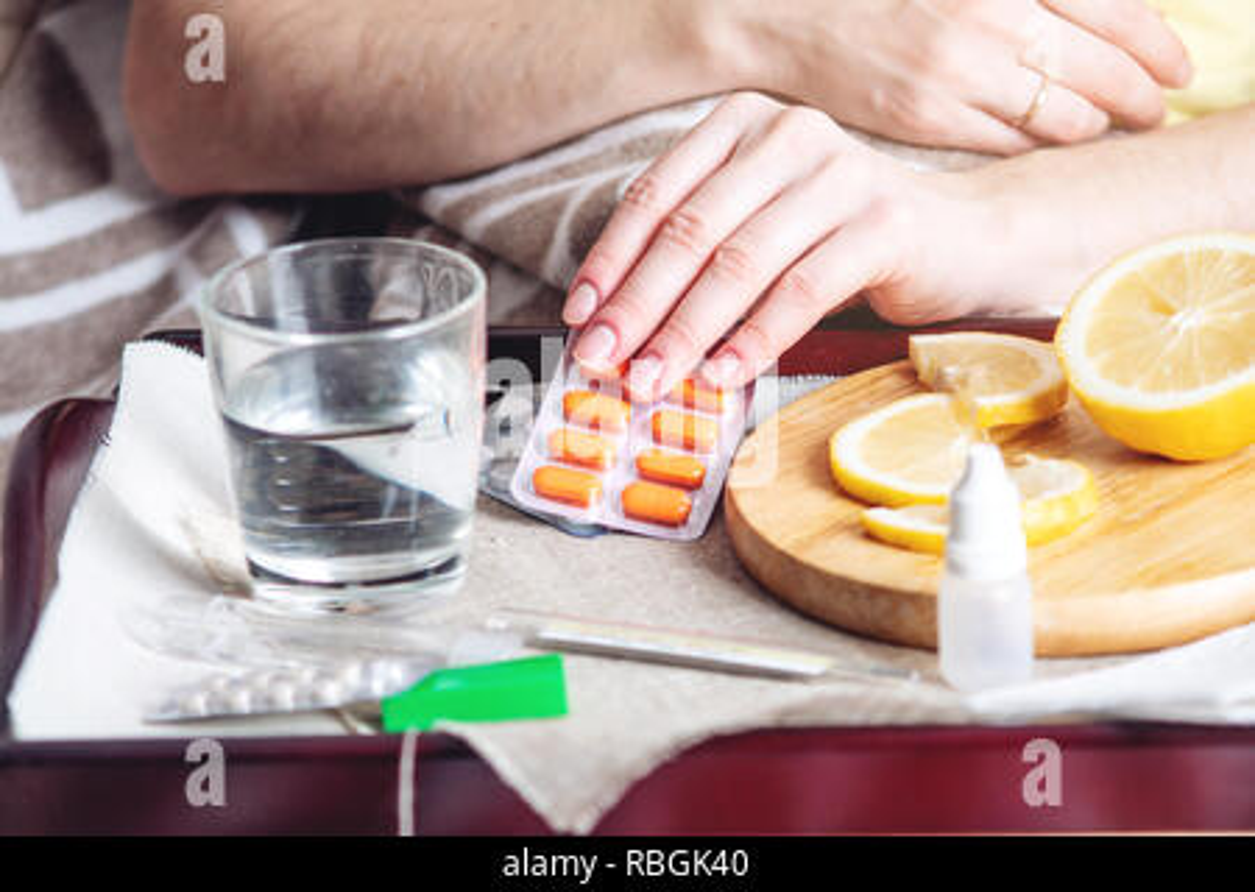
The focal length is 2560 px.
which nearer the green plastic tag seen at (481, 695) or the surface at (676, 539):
the green plastic tag seen at (481, 695)
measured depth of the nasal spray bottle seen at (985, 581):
61.2 cm
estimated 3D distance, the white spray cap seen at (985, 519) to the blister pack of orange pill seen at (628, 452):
15.1 cm
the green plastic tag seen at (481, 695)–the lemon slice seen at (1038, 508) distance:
15.4 cm
